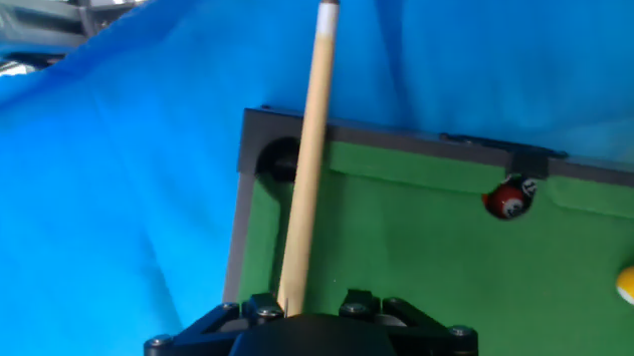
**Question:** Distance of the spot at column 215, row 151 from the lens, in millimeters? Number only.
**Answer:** 343

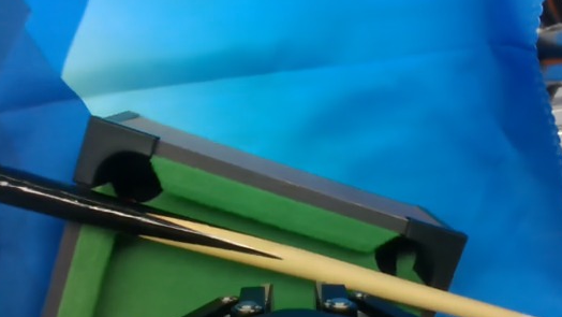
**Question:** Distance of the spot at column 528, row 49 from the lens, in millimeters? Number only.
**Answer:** 300

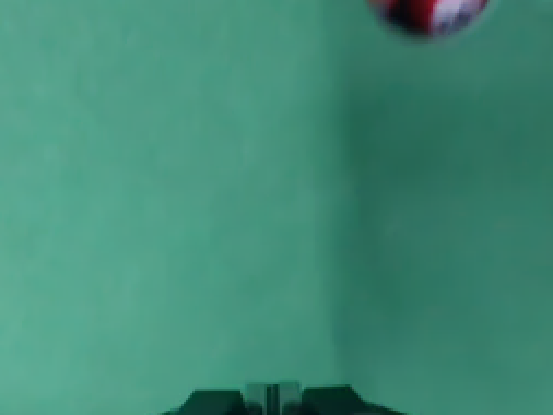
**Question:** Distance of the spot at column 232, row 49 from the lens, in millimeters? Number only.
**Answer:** 254

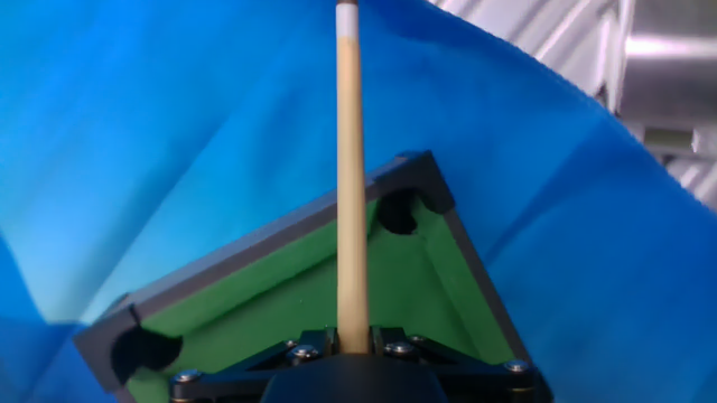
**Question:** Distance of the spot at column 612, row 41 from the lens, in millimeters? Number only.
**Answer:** 375

